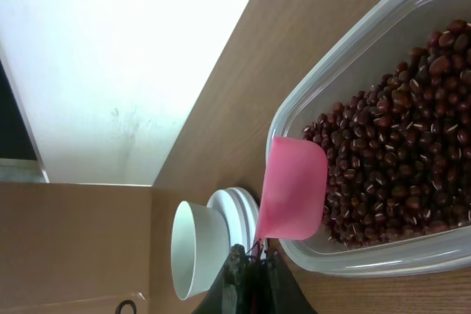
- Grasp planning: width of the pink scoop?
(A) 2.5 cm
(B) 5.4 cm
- A
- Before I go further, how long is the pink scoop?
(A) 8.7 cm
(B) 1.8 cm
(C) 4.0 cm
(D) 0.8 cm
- C
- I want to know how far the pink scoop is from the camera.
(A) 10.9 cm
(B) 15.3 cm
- A
